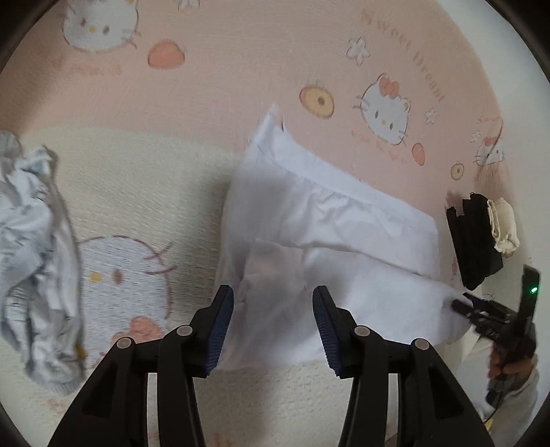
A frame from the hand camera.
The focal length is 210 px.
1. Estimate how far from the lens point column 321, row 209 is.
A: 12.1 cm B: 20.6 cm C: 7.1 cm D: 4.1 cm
B
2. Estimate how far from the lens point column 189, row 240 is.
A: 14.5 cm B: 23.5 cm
A
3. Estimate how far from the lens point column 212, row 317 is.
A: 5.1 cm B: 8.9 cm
B
